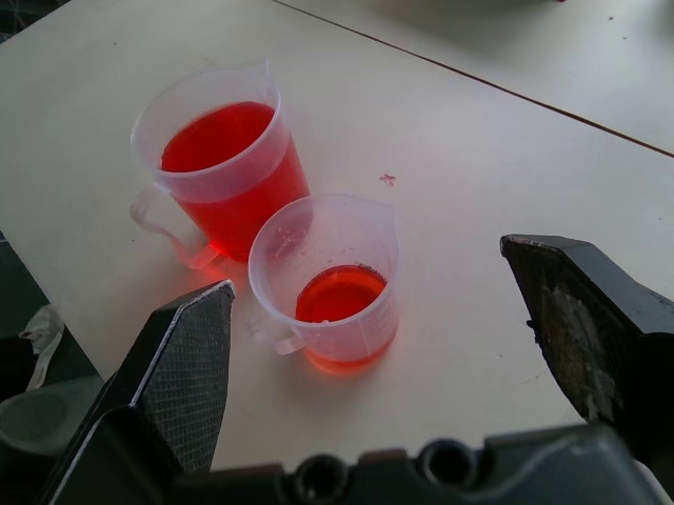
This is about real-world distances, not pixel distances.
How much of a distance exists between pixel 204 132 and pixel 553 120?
10.51 inches

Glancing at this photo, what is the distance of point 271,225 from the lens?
225 millimetres

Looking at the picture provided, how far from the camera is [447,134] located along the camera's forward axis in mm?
336

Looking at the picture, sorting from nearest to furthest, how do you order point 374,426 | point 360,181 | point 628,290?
point 628,290
point 374,426
point 360,181

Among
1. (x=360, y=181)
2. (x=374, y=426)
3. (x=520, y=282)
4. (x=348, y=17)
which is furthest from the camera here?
(x=348, y=17)

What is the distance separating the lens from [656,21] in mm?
363

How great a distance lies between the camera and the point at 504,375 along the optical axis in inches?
9.40

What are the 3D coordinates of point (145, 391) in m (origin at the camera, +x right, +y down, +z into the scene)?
(-0.028, 0.021, 0.062)

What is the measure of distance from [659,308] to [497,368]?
0.195 m

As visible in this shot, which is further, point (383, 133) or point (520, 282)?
point (383, 133)

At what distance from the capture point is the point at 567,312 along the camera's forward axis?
0.076m

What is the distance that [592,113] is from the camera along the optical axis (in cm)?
32.5

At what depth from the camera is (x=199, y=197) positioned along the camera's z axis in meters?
0.241

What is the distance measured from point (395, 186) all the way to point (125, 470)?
0.281m

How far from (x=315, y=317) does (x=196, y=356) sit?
0.578 ft

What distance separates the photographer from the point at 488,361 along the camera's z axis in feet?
0.800

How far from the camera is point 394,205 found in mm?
308

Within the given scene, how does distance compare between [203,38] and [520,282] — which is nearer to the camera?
[520,282]

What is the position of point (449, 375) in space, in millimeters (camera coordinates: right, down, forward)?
(69, 72, 243)

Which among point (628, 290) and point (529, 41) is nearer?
point (628, 290)

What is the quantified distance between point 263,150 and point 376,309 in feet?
0.354

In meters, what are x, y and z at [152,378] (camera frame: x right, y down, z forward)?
(-0.028, 0.020, 0.064)

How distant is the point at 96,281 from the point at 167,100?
0.508 feet
